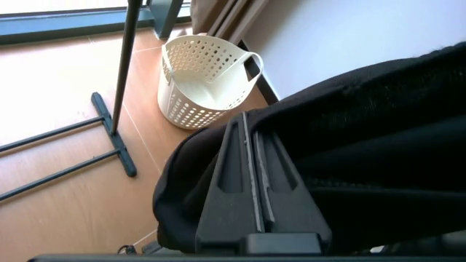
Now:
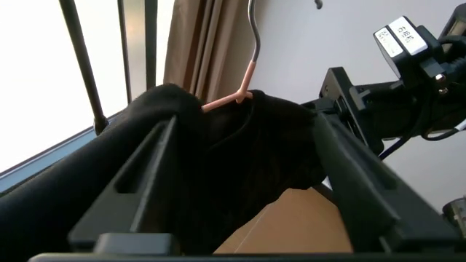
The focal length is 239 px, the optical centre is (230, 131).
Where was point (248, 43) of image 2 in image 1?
out of view
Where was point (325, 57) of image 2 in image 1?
[388, 29]
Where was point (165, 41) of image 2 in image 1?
out of view
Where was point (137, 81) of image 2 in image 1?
out of view
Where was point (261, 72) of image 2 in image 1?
[307, 22]
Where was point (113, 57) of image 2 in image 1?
out of view
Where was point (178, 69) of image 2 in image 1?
out of view
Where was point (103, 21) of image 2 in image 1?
out of view
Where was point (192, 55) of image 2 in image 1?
out of view
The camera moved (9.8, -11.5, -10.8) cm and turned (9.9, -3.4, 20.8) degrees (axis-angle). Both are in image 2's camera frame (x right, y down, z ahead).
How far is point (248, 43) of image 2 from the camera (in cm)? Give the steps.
Same point in image 1: out of view, so can't triangulate
Depth ≈ 130.3 cm
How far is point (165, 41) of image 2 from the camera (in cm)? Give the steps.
Same point in image 1: out of view, so can't triangulate
Depth ≈ 131.4 cm
